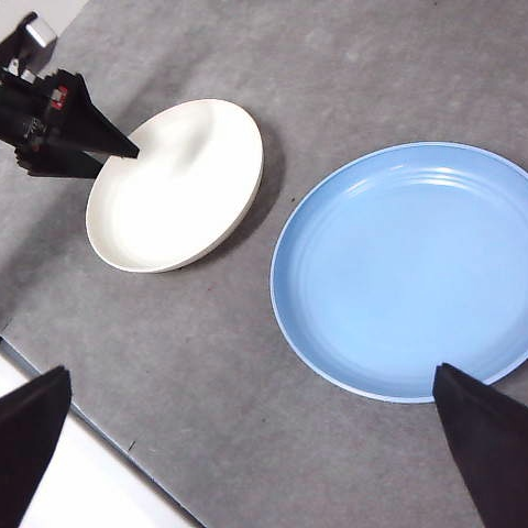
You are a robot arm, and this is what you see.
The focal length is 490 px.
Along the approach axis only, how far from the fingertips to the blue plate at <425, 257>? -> Roughly 23.3 centimeters ahead of the tips.
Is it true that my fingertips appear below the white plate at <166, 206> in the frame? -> Yes.
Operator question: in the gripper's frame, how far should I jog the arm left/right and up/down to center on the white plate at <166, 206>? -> Shift 8.6 centimeters to the left and 5.6 centimeters down.
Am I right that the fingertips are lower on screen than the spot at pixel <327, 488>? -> No.
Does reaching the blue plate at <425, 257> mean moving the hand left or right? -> Easy: right.
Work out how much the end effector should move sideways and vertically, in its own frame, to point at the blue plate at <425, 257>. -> In the tool frame, pointing the fingers straight at the blue plate at <425, 257> calls for a shift of 12.5 centimeters to the right and 5.5 centimeters down.
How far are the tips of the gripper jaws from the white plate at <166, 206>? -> I'd put it at 39.7 centimeters.
